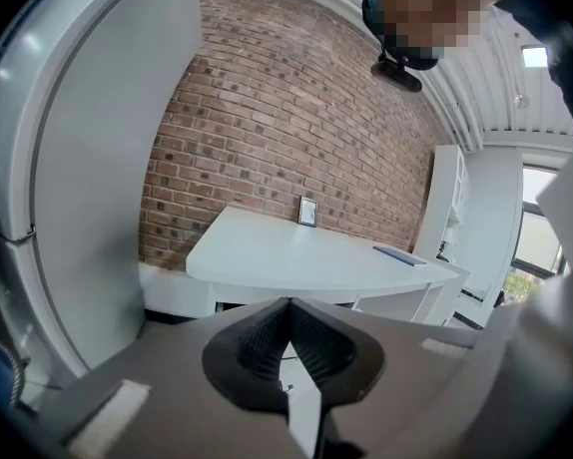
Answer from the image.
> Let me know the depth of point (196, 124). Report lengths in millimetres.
524
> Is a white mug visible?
no
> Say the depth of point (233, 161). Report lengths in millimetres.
623
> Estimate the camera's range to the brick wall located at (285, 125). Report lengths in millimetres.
650
